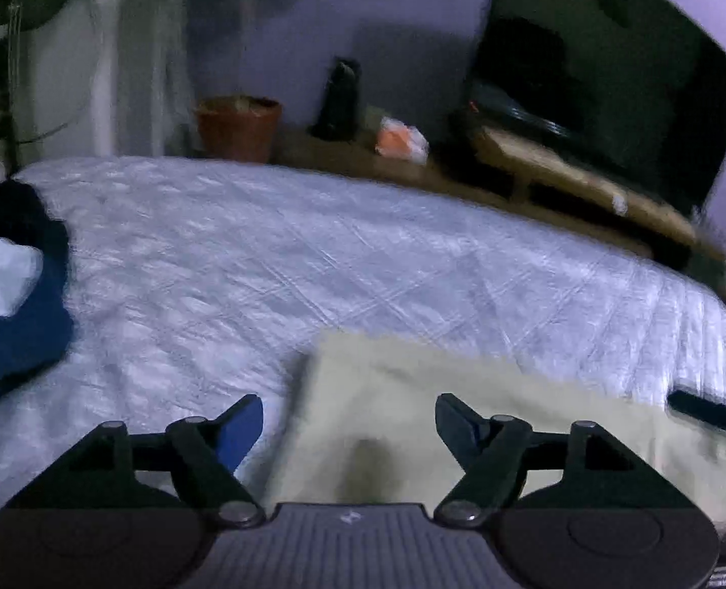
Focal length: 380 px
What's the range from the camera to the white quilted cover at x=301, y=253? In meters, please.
around 0.339 m
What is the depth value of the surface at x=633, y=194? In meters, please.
around 0.915 m
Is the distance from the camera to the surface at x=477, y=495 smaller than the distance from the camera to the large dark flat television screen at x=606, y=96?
yes
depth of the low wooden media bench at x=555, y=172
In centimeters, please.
around 86.0 cm
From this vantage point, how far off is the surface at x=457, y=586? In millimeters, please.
around 40 mm
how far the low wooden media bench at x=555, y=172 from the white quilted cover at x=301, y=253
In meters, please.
around 0.813 m
